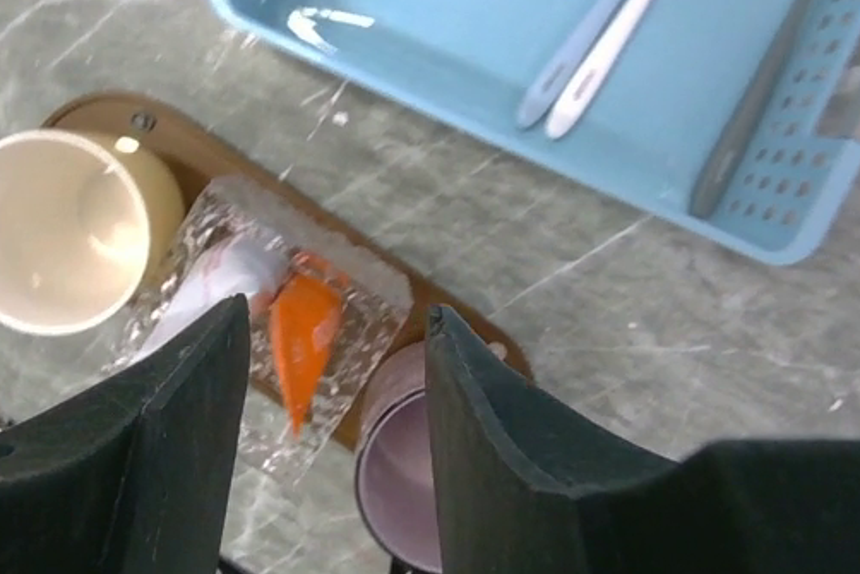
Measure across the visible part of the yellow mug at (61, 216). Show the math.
Physical size ≈ 8.5 cm
Opposite edges: (7, 324), (102, 135)
Size in pixels = sqrt((102 - 7)^2 + (324 - 135)^2) = 212 px
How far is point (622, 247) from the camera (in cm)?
41.7
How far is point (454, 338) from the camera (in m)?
0.116
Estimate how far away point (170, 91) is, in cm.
41.1
